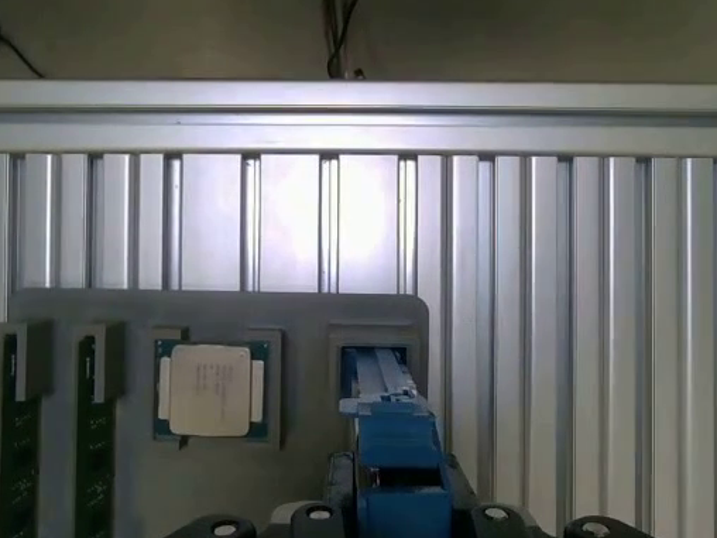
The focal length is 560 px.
[INFO] the small square chip at pixel <212, 391> vs the point at <511, 518> farther: The small square chip at pixel <212, 391>.
[INFO] viewer distance to the point at <700, 483>: 11.1 inches.
[INFO] distance from camera to the point at <309, 76>: 44.3 inches.
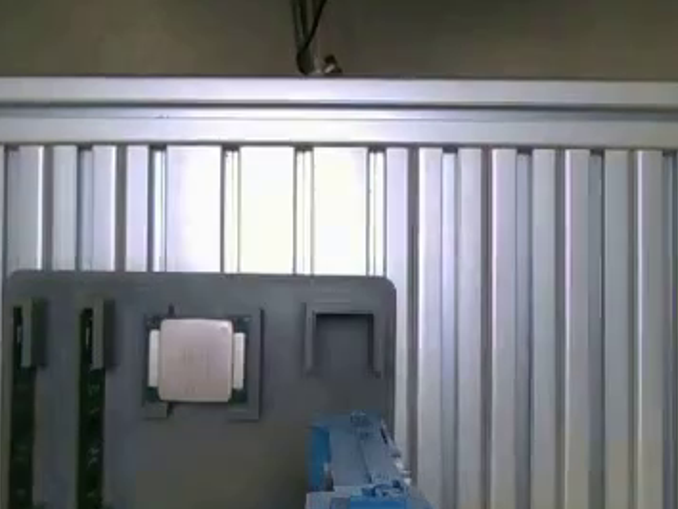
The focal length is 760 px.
[INFO] the grey tray at pixel <282, 488> vs the point at <165, 41> farther: The point at <165, 41>.
[INFO] viewer distance to the point at <209, 41>: 50.3 inches.
[INFO] distance from camera to the point at <567, 221>: 16.3 inches.
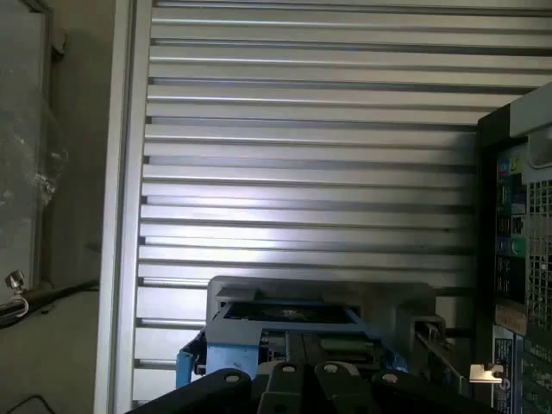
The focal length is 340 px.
[INFO] the point at <452, 59> vs the blue rail at pixel <226, 356> farther: The point at <452, 59>.
[INFO] viewer distance to the point at <283, 323>: 8.8 inches.
[INFO] distance from camera to the point at <341, 253>: 12.8 inches.
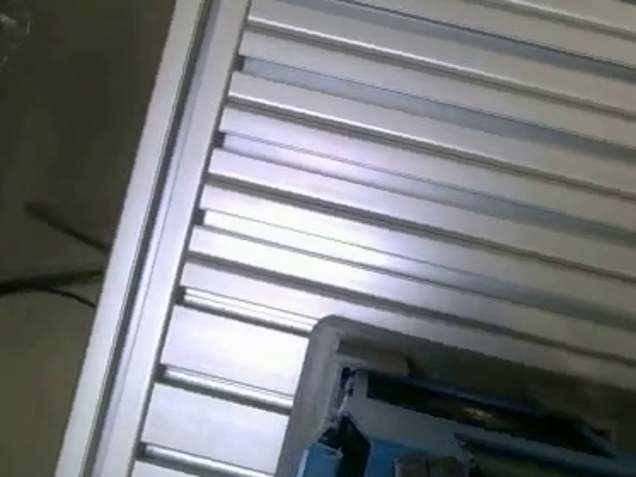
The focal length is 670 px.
[INFO] the disk at pixel <512, 440> vs the slatted aluminium table at pixel <548, 109> farther: The slatted aluminium table.
[INFO] viewer distance to the point at <609, 46>: 12.6 inches.
[INFO] distance from camera to the point at <40, 72>: 48.2 inches.
